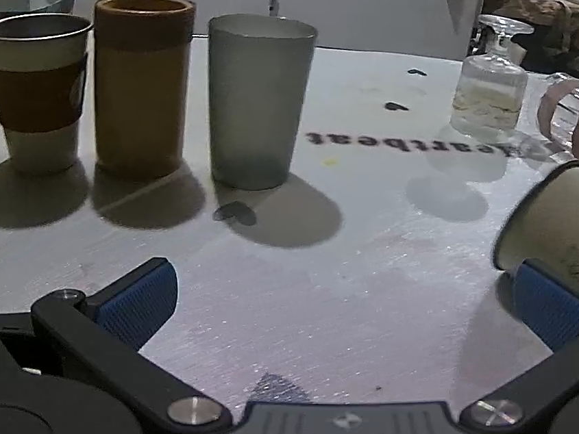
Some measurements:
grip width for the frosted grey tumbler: 6.3 centimeters
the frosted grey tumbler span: 12.6 centimeters
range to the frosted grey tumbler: 31.4 centimeters
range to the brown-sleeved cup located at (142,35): 30.1 centimeters
